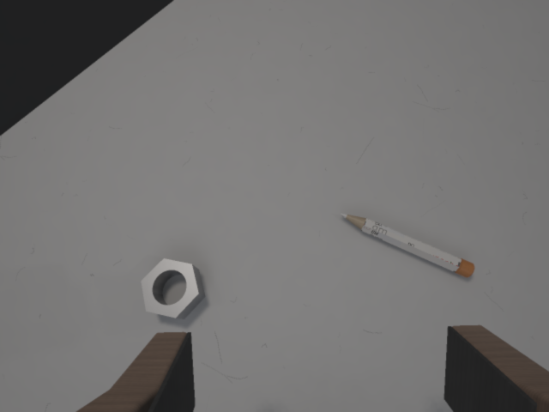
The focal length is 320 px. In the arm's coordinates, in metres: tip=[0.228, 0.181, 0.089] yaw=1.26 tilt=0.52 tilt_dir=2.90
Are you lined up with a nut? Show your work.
Nut: pixel (159, 282)
Spot straight below the gripper: (304, 351)
Error right in the picture ≈ -0.089 m
Error up in the picture ≈ 0.042 m
Picture right, in the arm's axes = (cos(yaw), sin(yaw)) = (cos(1.26), sin(1.26)) = (0.306, 0.952)
Picture up, in the arm's axes = (-sin(yaw), cos(yaw)) = (-0.952, 0.306)
Move = error right × picture right + error up × picture up = -0.089 × (0.306, 0.952) + 0.042 × (-0.952, 0.306) = (-0.067, -0.072) m
New position = tip + move = (0.228, 0.181) + (-0.067, -0.072) = (0.161, 0.109) m
Length of the move = √((-0.067)² + (-0.072)²) = 0.098 m
Lined up (within 0.02 m)? 0.098 ≥ 0.02, so no
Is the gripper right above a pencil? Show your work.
Pencil: pixel (413, 245)
Spot straight below the gripper: (304, 351)
Error right in the picture ≈ 0.072 m
Error up in the picture ≈ 0.060 m
Picture right, in the arm's axes = (cos(yaw), sin(yaw)) = (cos(1.26), sin(1.26)) = (0.306, 0.952)
Picture up, in the arm's axes = (-sin(yaw), cos(yaw)) = (-0.952, 0.306)
Move = error right × picture right + error up × picture up = 0.072 × (0.306, 0.952) + 0.060 × (-0.952, 0.306) = (-0.035, 0.087) m
New position = tip + move = (0.228, 0.181) + (-0.035, 0.087) = (0.193, 0.268) m
Length of the move = √((-0.035)² + 0.087²) = 0.094 m
Lined up (within 0.02 m)? 0.094 ≥ 0.02, so no
